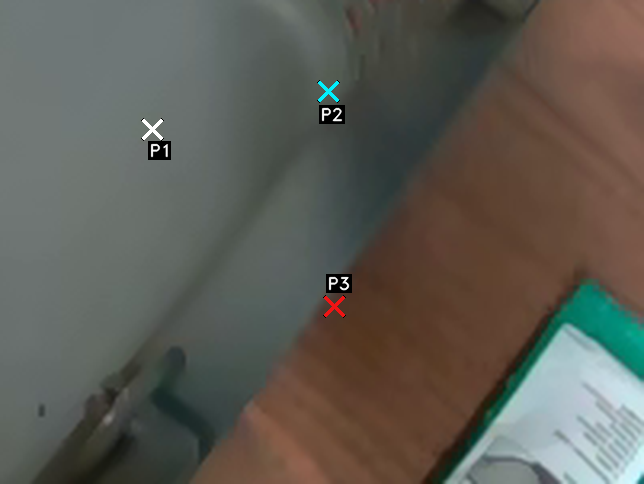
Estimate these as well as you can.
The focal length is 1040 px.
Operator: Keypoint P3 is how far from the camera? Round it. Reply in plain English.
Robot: It's roughly 45 centimetres from the lens.
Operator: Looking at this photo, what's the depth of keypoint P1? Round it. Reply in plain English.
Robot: I'd estimate 44 centimetres.
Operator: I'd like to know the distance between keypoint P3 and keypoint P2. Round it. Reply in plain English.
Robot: Estimated: 9 centimetres.
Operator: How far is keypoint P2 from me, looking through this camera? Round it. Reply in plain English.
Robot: 46 centimetres, roughly.
